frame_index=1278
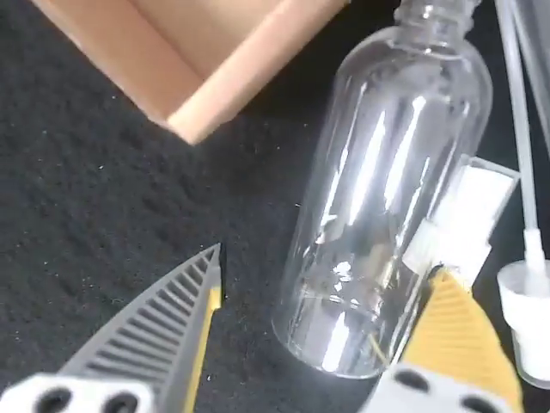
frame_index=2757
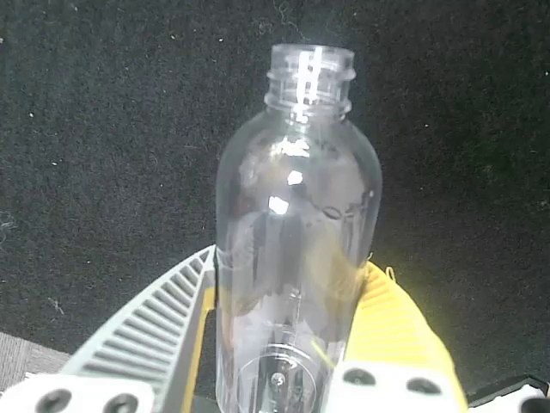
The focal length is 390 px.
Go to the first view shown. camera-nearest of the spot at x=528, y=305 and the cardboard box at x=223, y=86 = The cardboard box at x=223, y=86.
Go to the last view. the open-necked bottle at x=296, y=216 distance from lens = 90 mm.
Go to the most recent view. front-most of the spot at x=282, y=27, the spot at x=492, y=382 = The spot at x=282, y=27.
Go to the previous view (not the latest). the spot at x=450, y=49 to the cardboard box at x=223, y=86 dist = 56 mm.
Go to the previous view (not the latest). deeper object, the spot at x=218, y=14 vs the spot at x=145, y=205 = The spot at x=145, y=205.
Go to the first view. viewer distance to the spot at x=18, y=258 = 169 mm.
